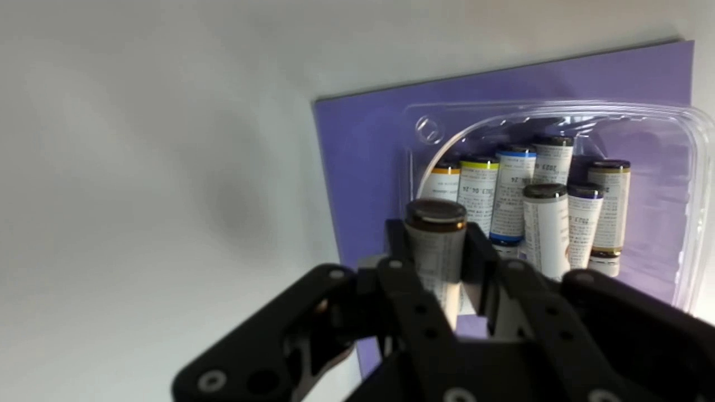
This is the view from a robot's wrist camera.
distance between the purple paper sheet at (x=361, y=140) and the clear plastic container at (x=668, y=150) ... 21.5 cm
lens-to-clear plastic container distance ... 28.4 cm
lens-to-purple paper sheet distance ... 25.5 cm
